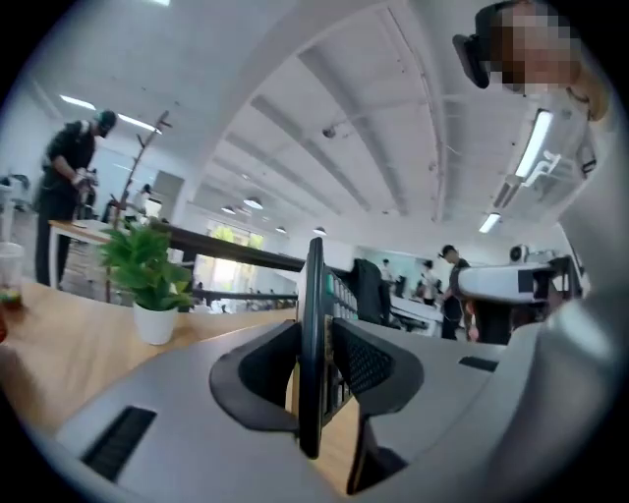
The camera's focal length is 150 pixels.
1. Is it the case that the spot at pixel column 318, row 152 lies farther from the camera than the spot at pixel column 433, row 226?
no
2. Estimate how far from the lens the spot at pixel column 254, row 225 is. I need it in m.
about 6.89 m
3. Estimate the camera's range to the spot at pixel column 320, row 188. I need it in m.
about 5.49 m
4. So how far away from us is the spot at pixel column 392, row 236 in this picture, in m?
about 5.64 m
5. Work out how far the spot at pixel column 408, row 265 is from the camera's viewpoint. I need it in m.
about 5.23 m
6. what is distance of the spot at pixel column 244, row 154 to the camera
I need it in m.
about 3.92 m
